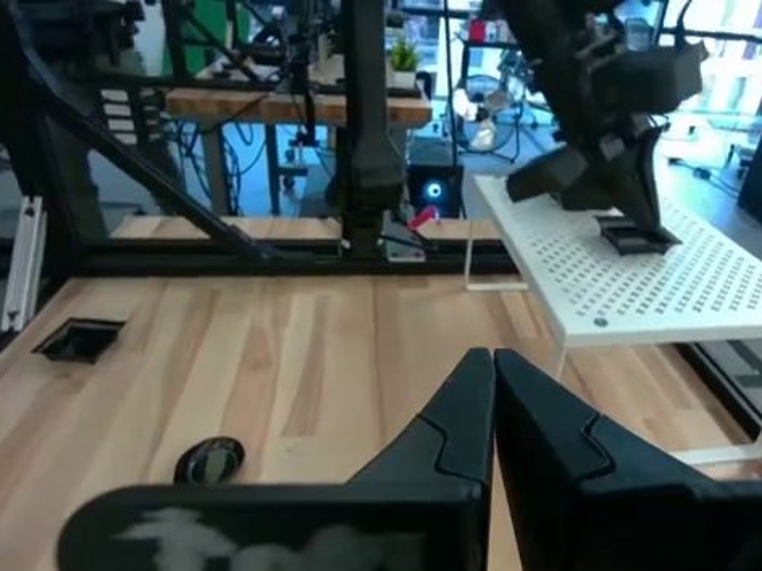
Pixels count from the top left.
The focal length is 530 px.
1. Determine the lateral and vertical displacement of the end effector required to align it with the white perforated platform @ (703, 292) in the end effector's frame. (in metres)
Right by 0.190 m, then down by 0.098 m
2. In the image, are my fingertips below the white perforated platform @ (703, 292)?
Yes
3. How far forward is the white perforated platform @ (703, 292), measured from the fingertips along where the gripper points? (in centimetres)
Around 29.9 cm
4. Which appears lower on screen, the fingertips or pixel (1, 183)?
The fingertips
